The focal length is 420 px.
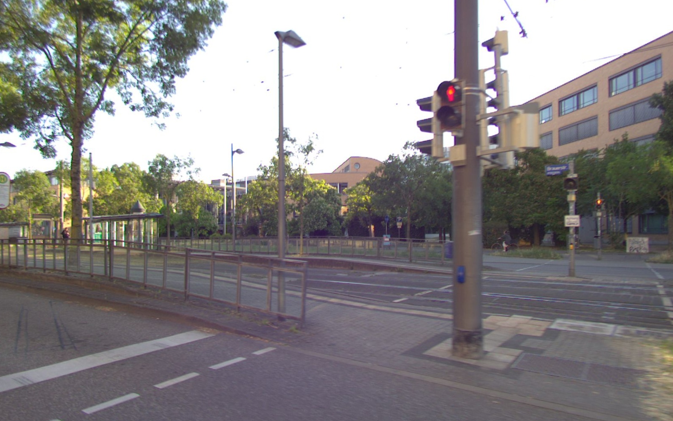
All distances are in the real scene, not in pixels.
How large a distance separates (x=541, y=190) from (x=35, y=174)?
48.2 metres

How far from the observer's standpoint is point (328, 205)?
4998 cm

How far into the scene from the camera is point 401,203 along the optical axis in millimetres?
33986

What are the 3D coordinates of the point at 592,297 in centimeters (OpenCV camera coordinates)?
(530, 177, 918)

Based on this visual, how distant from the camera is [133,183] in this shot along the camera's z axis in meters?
50.6

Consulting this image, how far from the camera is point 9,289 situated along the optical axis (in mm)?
11029

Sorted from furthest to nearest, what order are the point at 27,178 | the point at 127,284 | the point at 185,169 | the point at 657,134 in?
the point at 27,178
the point at 657,134
the point at 185,169
the point at 127,284

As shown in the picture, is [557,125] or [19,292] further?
[557,125]

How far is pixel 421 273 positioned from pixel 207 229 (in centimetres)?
5174

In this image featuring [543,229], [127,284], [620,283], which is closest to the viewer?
[127,284]

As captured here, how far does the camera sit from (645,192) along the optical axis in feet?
81.5

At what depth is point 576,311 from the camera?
303 inches

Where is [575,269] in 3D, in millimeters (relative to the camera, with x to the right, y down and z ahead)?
(10356, 2502, 19187)

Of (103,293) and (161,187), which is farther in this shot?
(161,187)

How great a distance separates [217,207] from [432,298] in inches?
1556

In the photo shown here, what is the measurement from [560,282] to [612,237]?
4044 centimetres

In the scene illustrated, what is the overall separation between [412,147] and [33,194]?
127ft

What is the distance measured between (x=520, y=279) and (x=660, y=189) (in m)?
14.9

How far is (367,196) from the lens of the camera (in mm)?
46605

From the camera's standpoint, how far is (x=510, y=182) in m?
39.8

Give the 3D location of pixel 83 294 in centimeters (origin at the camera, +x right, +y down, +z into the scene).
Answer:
(-569, 183, 907)

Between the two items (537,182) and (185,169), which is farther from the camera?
(537,182)

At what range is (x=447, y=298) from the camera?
360 inches
